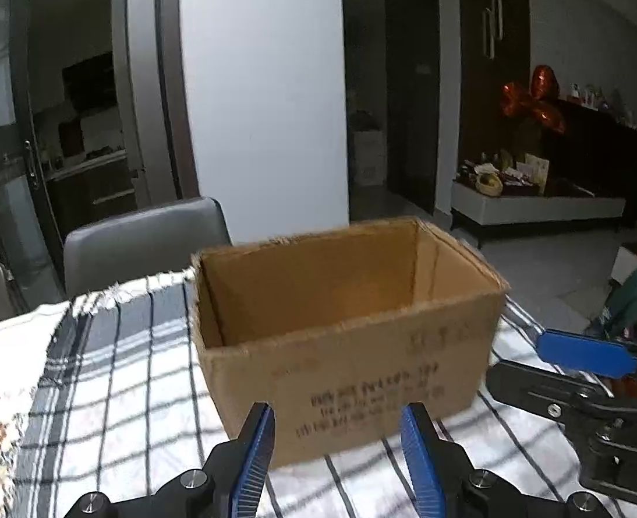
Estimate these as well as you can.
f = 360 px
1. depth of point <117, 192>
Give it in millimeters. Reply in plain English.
The range from the camera to point <117, 192> is 2901 mm.
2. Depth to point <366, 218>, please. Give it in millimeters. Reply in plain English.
The camera sees point <366, 218> at a depth of 2850 mm.
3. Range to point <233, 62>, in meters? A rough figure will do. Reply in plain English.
Point <233, 62> has a depth from the camera of 1.14 m.
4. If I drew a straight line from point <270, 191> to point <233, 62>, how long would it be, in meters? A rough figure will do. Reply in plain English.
The actual distance between point <270, 191> and point <233, 62> is close to 0.54 m.
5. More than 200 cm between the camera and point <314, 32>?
no
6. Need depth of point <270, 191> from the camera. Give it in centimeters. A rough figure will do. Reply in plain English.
Point <270, 191> sits 140 cm from the camera.
